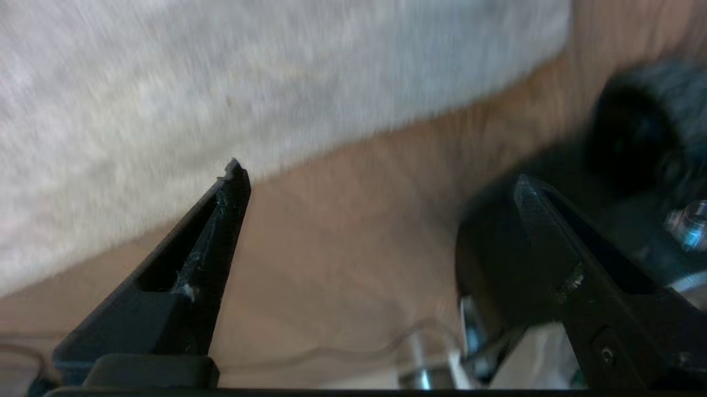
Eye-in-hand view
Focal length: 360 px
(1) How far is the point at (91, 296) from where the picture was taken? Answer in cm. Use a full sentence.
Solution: The distance between the lens and the point at (91, 296) is 56.0 cm.
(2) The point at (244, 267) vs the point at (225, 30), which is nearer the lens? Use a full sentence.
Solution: Looking at the point at (244, 267) and the point at (225, 30), the camera sits closer to the point at (225, 30).
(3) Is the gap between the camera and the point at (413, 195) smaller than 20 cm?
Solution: Nope
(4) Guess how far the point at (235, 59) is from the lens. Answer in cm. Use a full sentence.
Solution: From the lens, the point at (235, 59) is about 31.4 cm away.
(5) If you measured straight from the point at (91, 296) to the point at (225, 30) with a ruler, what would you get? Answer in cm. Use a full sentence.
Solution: The real-world distance between the point at (91, 296) and the point at (225, 30) is approximately 49.6 cm.
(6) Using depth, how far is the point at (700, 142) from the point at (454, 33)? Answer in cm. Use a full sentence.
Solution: The straight-line distance between the point at (700, 142) and the point at (454, 33) is 26.4 cm.
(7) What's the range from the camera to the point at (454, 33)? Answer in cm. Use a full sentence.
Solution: Measured from the camera, the point at (454, 33) is 32.6 cm away.
